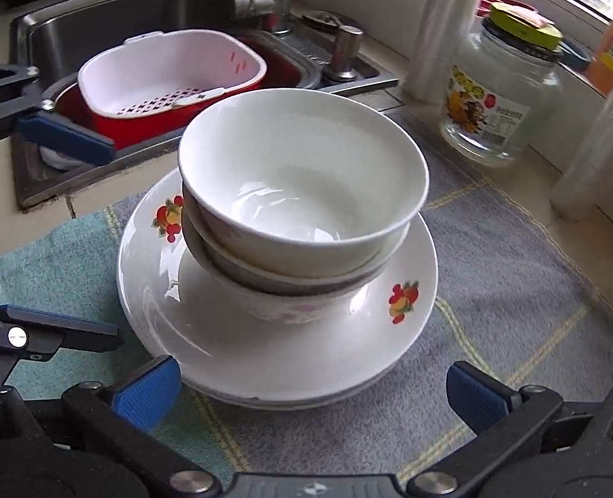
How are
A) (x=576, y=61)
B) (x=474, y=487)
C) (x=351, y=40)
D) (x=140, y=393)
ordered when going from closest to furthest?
(x=474, y=487) < (x=140, y=393) < (x=576, y=61) < (x=351, y=40)

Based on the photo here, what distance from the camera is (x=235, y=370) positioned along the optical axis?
0.20 metres

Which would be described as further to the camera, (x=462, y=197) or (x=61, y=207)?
(x=462, y=197)

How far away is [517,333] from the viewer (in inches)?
10.28

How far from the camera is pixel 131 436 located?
0.07 meters

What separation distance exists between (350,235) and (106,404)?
0.15m

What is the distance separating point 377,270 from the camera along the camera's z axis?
0.17 metres

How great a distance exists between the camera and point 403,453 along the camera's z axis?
0.21 meters

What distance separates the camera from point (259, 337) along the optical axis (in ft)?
0.72

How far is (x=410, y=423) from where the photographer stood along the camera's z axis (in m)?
0.22

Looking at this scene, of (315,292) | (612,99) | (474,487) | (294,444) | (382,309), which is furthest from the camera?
(612,99)

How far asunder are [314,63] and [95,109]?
261 millimetres

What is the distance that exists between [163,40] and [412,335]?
48.9 centimetres

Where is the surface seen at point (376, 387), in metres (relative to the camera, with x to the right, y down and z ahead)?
(0.040, 0.079, 0.223)

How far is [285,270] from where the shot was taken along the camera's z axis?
157 millimetres

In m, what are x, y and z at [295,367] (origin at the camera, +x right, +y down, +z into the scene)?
(-0.006, 0.060, 0.204)

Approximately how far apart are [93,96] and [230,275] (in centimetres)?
37.7

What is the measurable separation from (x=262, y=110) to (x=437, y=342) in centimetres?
17.3

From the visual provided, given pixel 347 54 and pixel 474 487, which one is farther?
pixel 347 54

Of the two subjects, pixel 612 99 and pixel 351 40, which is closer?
pixel 612 99

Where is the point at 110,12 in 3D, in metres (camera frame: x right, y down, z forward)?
(-0.404, -0.489, 0.679)

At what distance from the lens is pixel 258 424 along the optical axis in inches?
8.18

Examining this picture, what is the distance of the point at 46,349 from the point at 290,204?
5.48 inches
